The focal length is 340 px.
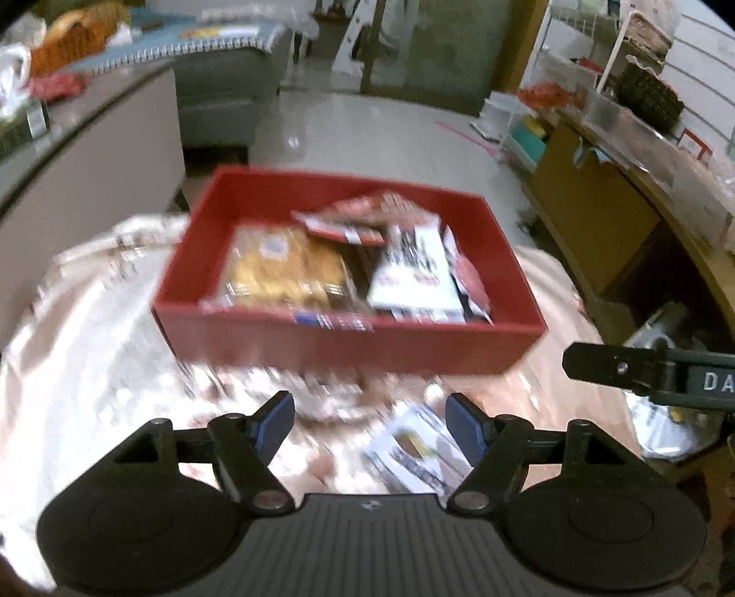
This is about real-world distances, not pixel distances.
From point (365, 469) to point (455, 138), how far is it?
4.791ft

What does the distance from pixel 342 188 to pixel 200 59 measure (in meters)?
0.586

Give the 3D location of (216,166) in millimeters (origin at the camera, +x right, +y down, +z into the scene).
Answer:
(-461, -459, 878)

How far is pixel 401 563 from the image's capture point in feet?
0.145

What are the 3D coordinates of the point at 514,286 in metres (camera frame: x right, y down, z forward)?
(0.127, -0.029, 0.282)

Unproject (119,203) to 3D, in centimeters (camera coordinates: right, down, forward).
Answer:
(-38.7, -17.9, 40.0)

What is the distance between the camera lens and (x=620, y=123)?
0.477 metres

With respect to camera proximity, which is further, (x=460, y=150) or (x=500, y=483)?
(x=460, y=150)

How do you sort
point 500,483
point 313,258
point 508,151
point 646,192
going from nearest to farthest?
point 500,483, point 313,258, point 646,192, point 508,151

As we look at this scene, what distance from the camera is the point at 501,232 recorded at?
308 millimetres

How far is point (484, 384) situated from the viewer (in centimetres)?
28.4

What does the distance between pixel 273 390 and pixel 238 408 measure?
0.101ft

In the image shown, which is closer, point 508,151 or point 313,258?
point 313,258

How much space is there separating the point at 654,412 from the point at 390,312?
51.0cm

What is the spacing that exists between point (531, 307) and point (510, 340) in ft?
0.128

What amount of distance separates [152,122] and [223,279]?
423 millimetres

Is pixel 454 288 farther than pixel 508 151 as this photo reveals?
No

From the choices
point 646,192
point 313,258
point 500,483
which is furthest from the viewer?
point 646,192

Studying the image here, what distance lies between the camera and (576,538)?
4.3cm

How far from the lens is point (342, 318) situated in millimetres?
211

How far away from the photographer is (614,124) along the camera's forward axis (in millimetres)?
491

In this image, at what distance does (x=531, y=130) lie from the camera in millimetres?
983

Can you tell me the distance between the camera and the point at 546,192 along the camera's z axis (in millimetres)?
768
